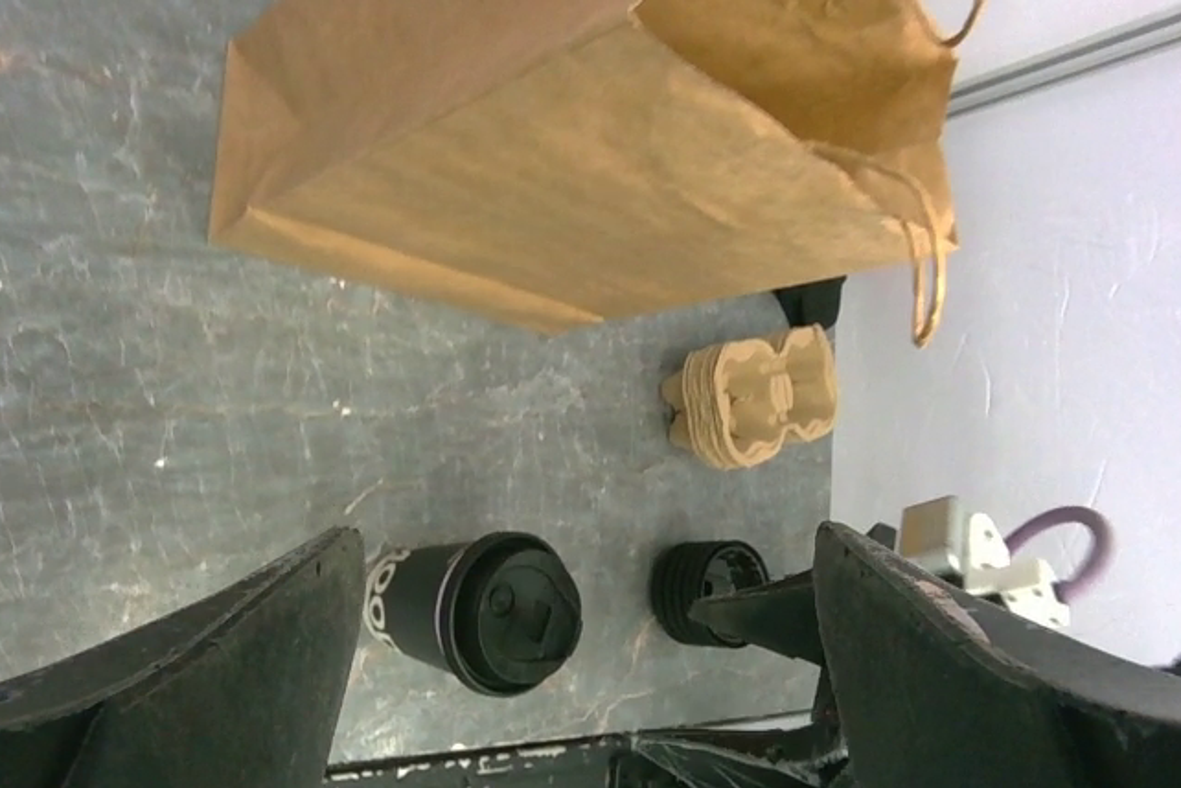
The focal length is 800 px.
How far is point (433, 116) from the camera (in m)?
0.293
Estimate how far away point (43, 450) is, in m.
0.372
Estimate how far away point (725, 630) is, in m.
0.449
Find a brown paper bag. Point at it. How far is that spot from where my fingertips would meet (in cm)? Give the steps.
Where the fingertips would meet: at (585, 544), depth ≈ 14.9 cm
Brown paper bag: at (558, 164), depth ≈ 31.5 cm
Ahead = object depth - fingertip depth = 31.5 - 14.9 = 16.6 cm
Right of the fingertips ≈ -1.3 cm
Down from the fingertips ≈ -12.9 cm
Straight-line distance = √(ahead² + right² + down²) = √(16.6² + (-1.3)² + (-12.9)²) = 21.1 cm
